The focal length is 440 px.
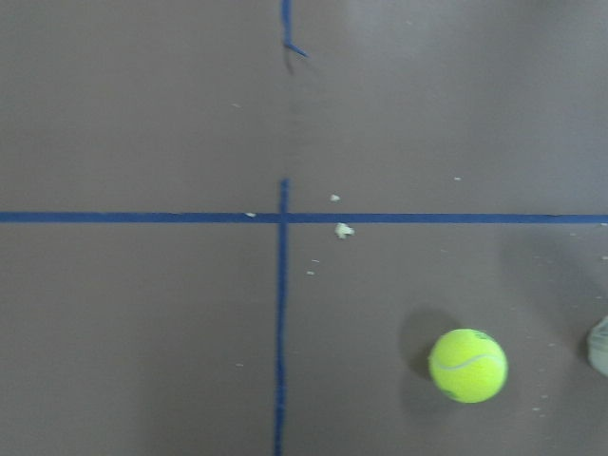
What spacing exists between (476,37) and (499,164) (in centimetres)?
14.0

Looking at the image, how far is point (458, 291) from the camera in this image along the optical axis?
1.516ft

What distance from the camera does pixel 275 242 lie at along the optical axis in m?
0.43

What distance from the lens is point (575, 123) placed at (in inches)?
19.62

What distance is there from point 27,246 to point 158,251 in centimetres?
11.1

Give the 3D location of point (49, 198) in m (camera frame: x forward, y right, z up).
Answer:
(0.394, -0.227, 0.029)

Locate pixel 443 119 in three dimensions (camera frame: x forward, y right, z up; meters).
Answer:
(0.468, 0.147, 0.118)

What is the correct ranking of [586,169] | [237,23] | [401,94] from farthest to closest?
1. [586,169]
2. [401,94]
3. [237,23]

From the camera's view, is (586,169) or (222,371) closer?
(222,371)

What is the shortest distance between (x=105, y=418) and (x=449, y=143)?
0.43 metres

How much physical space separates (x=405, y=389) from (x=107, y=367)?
0.28 metres

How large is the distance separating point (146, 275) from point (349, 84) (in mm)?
273

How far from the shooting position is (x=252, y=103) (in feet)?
1.41

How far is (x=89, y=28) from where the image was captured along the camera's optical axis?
1.337 ft

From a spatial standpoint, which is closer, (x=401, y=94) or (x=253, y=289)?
(x=253, y=289)

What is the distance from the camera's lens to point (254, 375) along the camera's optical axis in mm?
418

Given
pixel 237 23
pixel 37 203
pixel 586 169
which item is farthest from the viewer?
pixel 586 169

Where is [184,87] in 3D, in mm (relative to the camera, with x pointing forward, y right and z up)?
(420, -114, 136)

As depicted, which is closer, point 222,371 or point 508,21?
point 222,371

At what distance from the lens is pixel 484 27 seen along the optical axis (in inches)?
18.92

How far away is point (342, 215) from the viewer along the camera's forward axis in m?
0.44

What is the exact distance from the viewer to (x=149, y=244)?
1.336ft

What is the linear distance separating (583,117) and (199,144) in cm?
42.7
